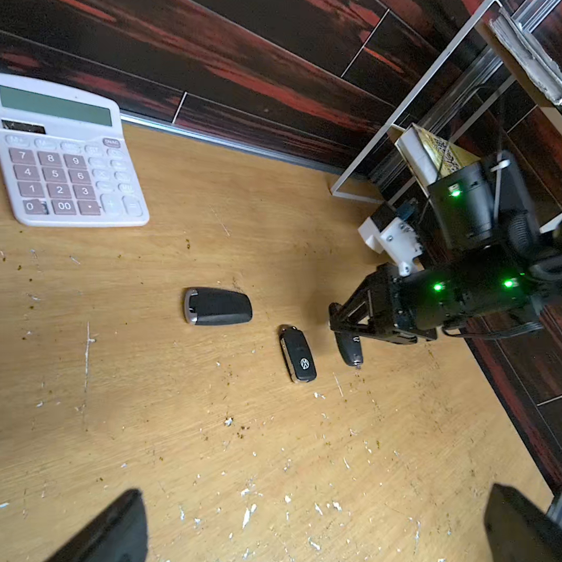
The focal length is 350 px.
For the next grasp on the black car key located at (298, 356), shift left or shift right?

The black car key located at (298, 356)? left.

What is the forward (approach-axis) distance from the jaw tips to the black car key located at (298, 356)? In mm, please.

291 mm ahead.

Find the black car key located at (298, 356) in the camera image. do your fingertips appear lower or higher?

In the camera image, the fingertips appear lower than the black car key located at (298, 356).

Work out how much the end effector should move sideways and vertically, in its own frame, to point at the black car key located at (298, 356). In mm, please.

Move 17 mm to the left and 157 mm down.

